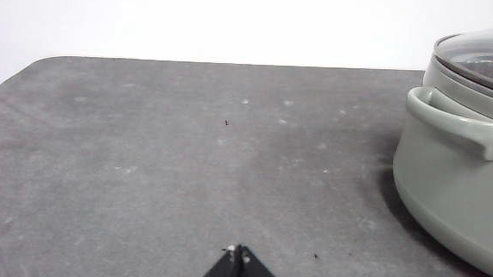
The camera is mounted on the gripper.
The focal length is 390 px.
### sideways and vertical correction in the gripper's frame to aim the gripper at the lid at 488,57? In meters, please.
0.235 m right, 0.051 m up.

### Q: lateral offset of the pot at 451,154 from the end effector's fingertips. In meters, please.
0.150 m right.

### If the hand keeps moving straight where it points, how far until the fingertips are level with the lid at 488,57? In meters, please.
0.272 m.

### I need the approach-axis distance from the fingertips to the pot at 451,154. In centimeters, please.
15.1 cm.

